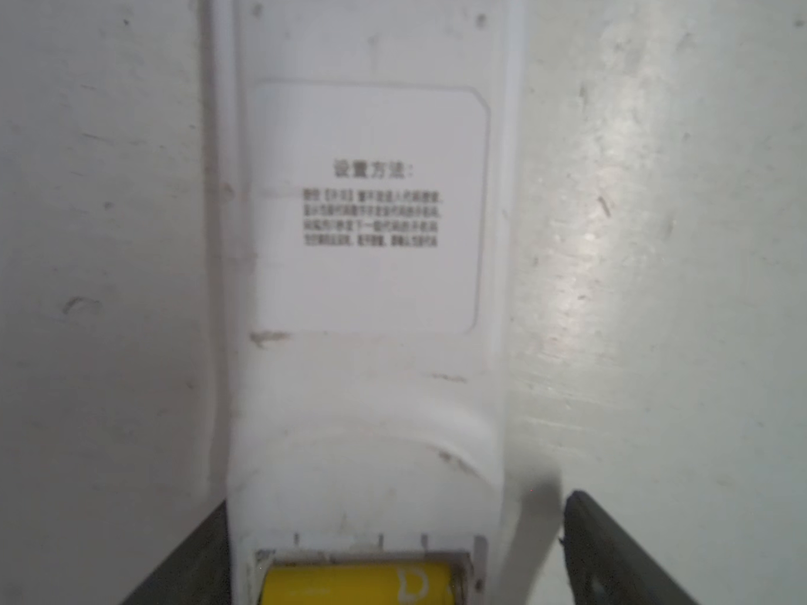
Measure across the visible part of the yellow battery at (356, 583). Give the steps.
True size ~ 3.8 cm
Opposite edges: (264, 583), (452, 583)
Size in the image = 452 - 264 = 188 px
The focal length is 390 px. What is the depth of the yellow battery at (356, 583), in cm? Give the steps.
Depth = focal length * true size / size in the image = 390 * 3.8 / 188 = 7.9 cm
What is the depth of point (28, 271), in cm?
8.6
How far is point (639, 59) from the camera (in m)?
0.082
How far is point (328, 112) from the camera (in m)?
0.072
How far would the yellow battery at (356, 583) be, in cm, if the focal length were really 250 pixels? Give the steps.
Depth = focal length * true size / size in the image = 250 * 3.8 / 188 = 5.1 cm
